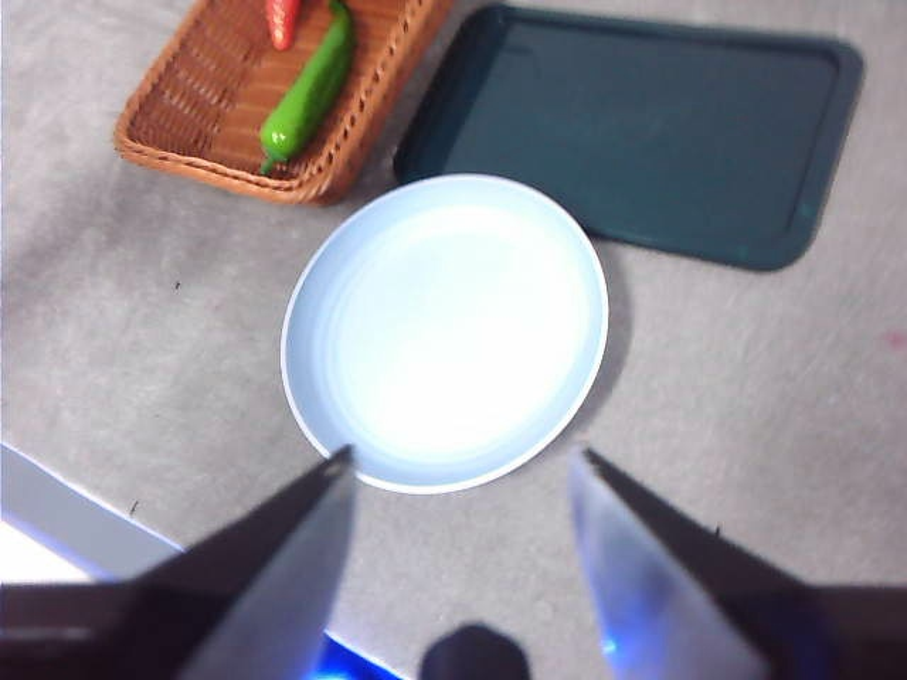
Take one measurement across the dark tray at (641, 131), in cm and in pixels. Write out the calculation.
Physical size ≈ 27.1 cm
Edges: (432, 78), (838, 164)
Size in the image = sqrt((838 - 432)^2 + (164 - 78)^2) = 415 px
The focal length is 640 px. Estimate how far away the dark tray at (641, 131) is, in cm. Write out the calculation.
Distance from the camera = focal length * physical size / size in the image = 640 * 27.1 / 415 = 41.8 cm
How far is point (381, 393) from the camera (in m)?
0.391
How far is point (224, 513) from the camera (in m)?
0.391
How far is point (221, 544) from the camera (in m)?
0.089
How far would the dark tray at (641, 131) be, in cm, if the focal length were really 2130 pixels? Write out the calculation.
Distance from the camera = focal length * physical size / size in the image = 2130 * 27.1 / 415 = 139.1 cm
